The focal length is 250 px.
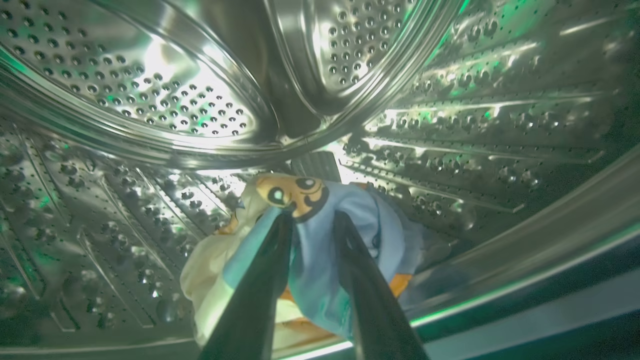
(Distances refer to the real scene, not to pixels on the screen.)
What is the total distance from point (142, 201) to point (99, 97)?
126 mm

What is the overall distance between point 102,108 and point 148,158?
7.2cm

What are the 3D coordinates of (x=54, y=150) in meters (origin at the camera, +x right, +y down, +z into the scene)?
(-0.262, -0.043, 0.231)

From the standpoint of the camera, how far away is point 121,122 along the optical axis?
27.8cm

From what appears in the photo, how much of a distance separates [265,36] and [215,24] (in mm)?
47

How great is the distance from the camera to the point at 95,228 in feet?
0.75

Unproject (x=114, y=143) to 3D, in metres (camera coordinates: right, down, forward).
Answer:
(-0.231, -0.056, 0.271)

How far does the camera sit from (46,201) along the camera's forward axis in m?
0.21

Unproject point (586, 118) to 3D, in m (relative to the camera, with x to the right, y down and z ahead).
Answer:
(0.173, -0.048, 0.149)

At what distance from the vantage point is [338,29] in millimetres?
255

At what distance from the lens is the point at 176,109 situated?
295mm

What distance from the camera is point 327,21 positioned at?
0.25 m

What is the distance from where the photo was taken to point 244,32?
0.24m

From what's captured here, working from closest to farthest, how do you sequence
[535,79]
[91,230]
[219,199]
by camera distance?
[535,79] → [91,230] → [219,199]

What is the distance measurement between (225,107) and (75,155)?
163 millimetres

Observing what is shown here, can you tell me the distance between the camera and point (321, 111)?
1.047ft

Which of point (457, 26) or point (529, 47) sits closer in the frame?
point (529, 47)

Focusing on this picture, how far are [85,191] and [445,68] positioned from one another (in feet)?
1.25

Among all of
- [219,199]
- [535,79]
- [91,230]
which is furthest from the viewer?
[219,199]

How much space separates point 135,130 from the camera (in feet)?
0.95

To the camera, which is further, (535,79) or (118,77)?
(118,77)

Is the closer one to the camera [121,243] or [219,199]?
[121,243]

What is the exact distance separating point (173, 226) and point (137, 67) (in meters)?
0.17
